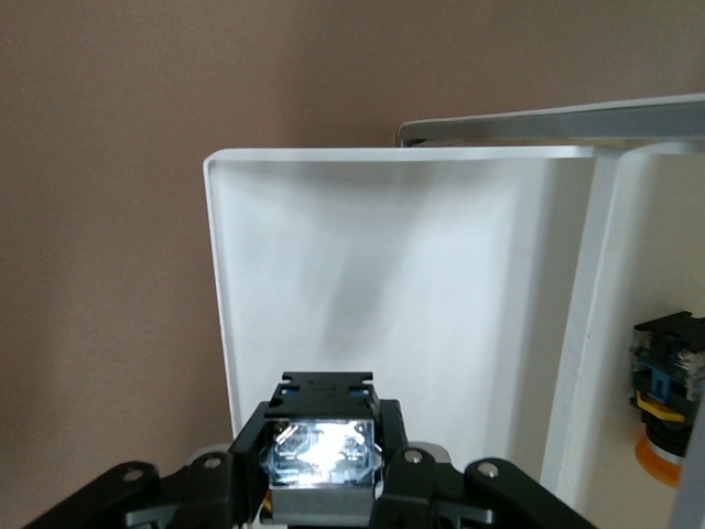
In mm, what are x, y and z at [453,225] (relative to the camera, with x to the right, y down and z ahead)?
(54, -22, 235)

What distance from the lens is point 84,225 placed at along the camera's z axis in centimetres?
31.8

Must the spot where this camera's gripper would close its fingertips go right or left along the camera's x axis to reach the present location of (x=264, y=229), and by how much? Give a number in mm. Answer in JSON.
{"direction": "left", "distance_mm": 33}

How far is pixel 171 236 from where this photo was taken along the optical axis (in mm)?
338

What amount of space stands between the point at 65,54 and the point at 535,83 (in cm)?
37.5

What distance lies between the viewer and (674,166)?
0.516 ft

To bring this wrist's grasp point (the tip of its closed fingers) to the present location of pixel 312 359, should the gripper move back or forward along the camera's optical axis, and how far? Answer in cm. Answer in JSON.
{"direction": "forward", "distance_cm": 8.0}

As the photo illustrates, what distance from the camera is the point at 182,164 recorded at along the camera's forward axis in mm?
325

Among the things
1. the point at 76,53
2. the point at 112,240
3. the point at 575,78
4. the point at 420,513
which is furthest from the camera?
the point at 575,78

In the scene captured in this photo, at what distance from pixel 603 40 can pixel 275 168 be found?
370 millimetres

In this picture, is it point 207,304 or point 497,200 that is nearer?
point 497,200

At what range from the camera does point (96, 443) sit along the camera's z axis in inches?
14.68

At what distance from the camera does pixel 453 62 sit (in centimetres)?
35.9

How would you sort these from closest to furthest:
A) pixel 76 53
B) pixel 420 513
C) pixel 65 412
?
pixel 420 513
pixel 76 53
pixel 65 412

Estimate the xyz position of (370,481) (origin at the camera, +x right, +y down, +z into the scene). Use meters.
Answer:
(0.005, 0.063, 0.125)

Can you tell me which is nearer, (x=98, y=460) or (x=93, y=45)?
(x=93, y=45)

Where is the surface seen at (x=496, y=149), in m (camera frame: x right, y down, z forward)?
(0.055, -0.046, 0.166)

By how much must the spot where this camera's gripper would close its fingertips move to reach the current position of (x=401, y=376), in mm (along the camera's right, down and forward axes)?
(40, 9, 102)

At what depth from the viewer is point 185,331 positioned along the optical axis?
1.196 ft

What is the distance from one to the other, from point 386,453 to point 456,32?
347 millimetres

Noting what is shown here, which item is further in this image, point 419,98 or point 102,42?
point 419,98

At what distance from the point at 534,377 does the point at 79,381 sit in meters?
0.355

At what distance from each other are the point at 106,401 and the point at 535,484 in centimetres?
37.2

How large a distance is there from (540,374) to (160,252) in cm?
29.3

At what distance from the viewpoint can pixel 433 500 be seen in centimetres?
9.6

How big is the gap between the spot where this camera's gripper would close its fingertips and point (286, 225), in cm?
9.4

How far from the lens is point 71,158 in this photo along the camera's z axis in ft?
0.994
